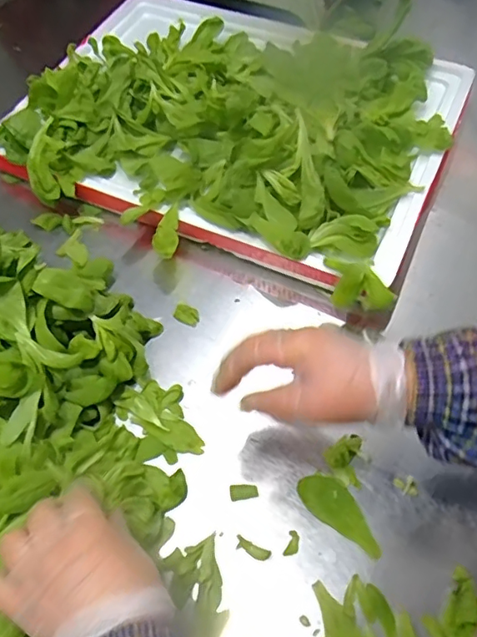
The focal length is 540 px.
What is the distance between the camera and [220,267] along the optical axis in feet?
2.094

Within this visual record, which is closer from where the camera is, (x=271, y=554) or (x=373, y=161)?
(x=271, y=554)

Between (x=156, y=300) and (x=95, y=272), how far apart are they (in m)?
0.072

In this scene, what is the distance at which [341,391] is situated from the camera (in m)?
0.353

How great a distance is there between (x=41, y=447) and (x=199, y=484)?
0.460 feet

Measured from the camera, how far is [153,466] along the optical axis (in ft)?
1.617

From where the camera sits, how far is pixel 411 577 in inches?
17.45

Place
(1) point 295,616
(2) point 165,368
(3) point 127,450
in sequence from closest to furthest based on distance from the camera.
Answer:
(1) point 295,616
(3) point 127,450
(2) point 165,368

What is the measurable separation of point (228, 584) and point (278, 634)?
0.052 metres

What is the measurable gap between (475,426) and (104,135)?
0.534 meters

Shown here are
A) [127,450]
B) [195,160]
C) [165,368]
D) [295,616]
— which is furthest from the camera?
[195,160]

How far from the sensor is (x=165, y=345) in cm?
56.8

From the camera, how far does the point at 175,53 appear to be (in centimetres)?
76.2

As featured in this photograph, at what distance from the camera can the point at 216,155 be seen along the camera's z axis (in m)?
0.630

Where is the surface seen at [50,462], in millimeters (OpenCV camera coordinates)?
(-151, 115, 444)

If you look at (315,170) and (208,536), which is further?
(315,170)

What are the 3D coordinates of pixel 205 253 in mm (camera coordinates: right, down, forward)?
(-38, -76, 626)

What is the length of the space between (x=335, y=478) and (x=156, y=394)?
18.4 centimetres

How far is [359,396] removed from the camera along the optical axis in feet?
1.152

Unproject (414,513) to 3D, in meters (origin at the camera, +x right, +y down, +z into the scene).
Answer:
(0.150, 0.166, 0.470)

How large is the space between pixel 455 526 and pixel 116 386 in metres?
0.324

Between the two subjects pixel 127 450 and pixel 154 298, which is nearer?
pixel 127 450

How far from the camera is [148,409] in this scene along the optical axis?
519 millimetres
